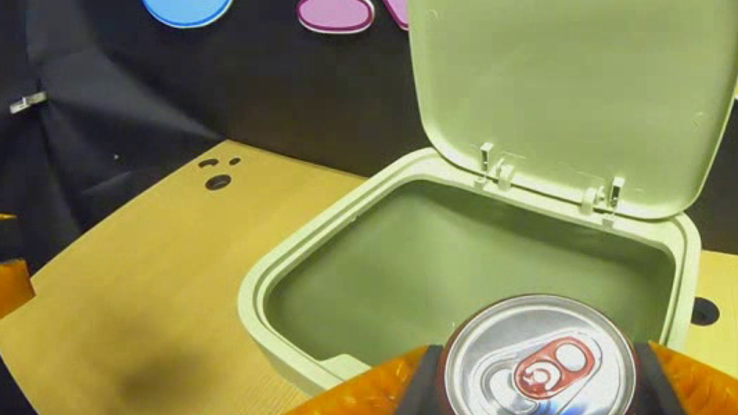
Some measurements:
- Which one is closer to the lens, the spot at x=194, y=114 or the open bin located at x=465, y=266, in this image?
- The open bin located at x=465, y=266.
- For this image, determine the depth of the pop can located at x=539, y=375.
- 11.5 cm.
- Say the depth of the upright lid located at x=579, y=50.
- 19.0 cm.
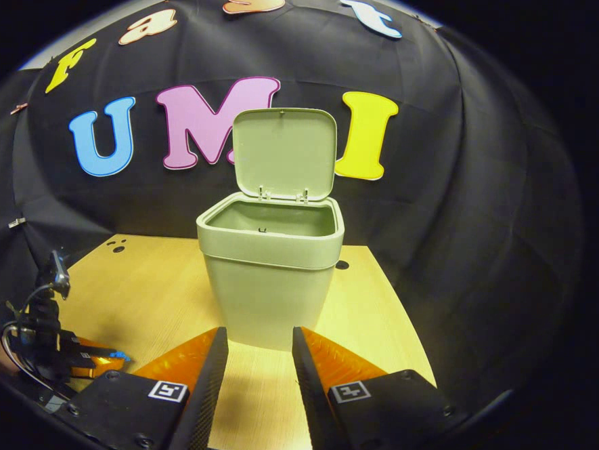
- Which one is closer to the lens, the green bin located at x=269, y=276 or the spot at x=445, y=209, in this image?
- The green bin located at x=269, y=276.
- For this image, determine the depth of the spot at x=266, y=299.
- 28.0 cm.
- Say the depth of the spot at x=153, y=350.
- 28.5 cm.
